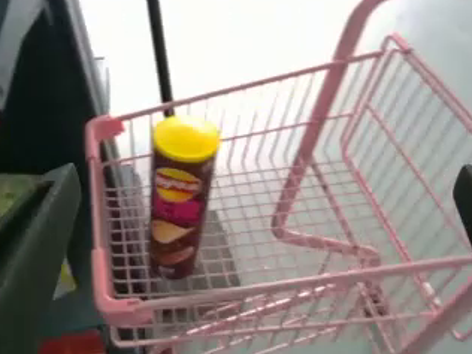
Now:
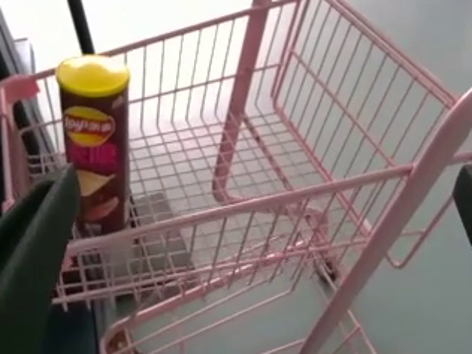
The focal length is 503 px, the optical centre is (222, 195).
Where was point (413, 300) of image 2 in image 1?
[461, 350]
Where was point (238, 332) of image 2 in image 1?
out of view
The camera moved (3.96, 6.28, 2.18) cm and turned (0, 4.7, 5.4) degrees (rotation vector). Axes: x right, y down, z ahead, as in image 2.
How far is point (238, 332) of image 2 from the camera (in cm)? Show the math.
In image 1: out of view, so can't triangulate
Depth by eye ≈ 115.5 cm
